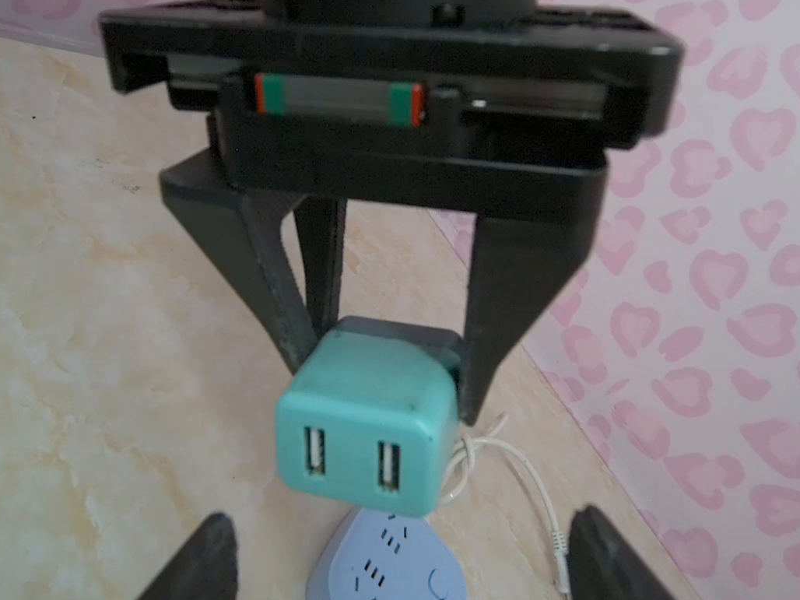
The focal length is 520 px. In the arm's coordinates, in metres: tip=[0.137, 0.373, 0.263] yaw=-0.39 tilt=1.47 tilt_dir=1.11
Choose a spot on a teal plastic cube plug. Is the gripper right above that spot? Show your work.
Teal plastic cube plug: pixel (359, 428)
Where the gripper would land: below the image
Error right in the image ~ -0.004 m
Error up in the image ~ 0.029 m
Image right, in the arm's axes = (cos(yaw), sin(yaw)) = (cos(-0.39), sin(-0.39)) = (0.925, -0.380)
Image up, in the arm's axes = (-sin(yaw), cos(yaw)) = (0.380, 0.925)
Move = error right * image right + error up * image up = -0.004 * (0.925, -0.380) + 0.029 * (0.380, 0.925) = (0.007, 0.028) m
Goal = tip + move = (0.137, 0.373) + (0.007, 0.028) = (0.144, 0.401) m
Distance to move = sqrt(0.007**2 + 0.028**2) = 0.029 m
Lined up (within 0.02 m)? 0.029 >= 0.02, so no
